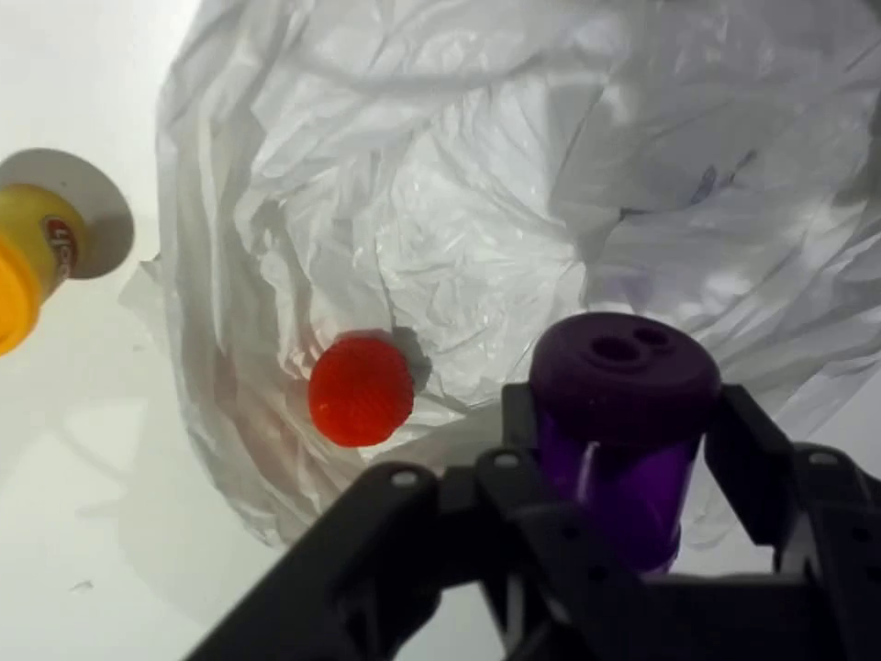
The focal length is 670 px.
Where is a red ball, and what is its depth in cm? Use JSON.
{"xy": [359, 386], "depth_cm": 26.5}
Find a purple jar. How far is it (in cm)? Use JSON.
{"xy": [624, 377], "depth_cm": 15.1}
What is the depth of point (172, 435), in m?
0.317
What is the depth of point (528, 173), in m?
0.253
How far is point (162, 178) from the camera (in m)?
0.228
